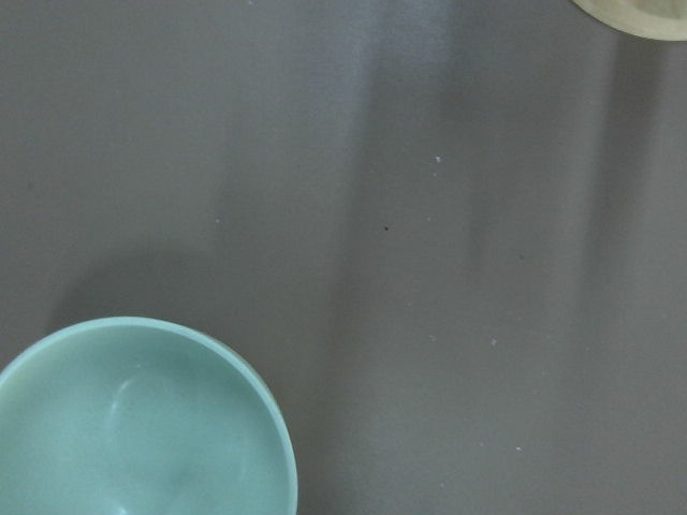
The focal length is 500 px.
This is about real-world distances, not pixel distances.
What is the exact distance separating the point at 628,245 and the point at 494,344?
84 mm

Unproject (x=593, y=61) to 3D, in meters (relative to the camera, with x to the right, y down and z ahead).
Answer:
(0.125, -0.098, 0.250)

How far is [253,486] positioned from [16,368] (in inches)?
4.59

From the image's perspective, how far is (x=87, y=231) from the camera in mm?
253

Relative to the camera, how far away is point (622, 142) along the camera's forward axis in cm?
25.0

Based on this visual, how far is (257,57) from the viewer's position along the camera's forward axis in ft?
0.826

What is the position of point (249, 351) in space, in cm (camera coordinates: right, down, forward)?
(-4.8, 4.8, 25.2)

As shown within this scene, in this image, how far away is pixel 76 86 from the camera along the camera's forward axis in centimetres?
25.3

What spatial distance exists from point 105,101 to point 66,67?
1.08 inches

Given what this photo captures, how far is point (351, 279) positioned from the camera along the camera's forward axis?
0.251 m

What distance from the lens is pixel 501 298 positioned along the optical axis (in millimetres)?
251

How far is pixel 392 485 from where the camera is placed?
251 mm

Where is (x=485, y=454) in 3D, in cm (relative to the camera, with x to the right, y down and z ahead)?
(7.1, 10.0, 25.1)

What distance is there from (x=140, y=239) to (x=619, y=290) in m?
0.244

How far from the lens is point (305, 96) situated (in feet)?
0.825

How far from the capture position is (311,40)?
9.90 inches

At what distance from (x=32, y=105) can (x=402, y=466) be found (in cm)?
26.3

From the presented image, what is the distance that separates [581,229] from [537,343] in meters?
0.062
